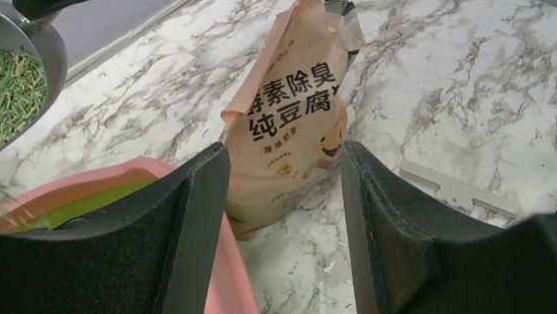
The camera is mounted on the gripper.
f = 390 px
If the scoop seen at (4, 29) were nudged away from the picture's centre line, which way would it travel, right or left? left
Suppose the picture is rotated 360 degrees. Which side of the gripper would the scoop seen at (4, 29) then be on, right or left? left
